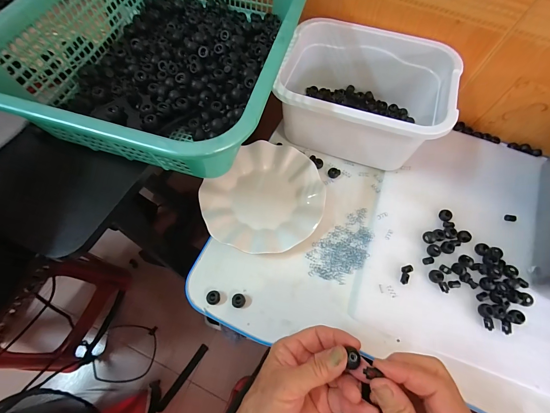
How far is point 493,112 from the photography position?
0.474 meters

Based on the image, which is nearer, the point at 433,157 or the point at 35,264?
the point at 433,157

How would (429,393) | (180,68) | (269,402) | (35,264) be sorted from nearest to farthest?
(429,393) → (269,402) → (180,68) → (35,264)

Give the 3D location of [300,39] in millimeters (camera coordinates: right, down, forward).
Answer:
(40, -261, 424)

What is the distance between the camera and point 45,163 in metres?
0.412

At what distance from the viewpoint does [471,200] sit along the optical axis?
17.21 inches

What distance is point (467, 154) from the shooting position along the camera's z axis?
47.3 cm

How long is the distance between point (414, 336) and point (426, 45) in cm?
41.9

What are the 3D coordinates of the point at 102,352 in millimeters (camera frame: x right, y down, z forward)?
(-564, 475, 887)

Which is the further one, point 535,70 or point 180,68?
point 535,70

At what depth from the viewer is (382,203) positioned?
1.413ft

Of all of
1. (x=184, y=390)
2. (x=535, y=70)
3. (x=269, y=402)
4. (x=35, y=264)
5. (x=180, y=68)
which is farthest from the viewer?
(x=184, y=390)

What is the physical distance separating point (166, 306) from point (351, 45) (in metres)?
0.902

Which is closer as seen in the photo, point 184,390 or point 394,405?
point 394,405

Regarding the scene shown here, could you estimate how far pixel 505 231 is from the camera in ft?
1.358

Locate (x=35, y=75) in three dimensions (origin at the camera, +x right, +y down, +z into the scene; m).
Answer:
(-0.280, -0.153, 0.319)

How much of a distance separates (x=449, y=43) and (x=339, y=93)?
17.9cm

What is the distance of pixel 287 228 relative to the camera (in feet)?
1.322

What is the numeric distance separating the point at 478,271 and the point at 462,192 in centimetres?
13.0

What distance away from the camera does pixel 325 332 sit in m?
0.276

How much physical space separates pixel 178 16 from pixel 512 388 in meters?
0.703

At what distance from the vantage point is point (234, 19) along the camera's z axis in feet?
1.475

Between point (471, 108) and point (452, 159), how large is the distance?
111 millimetres
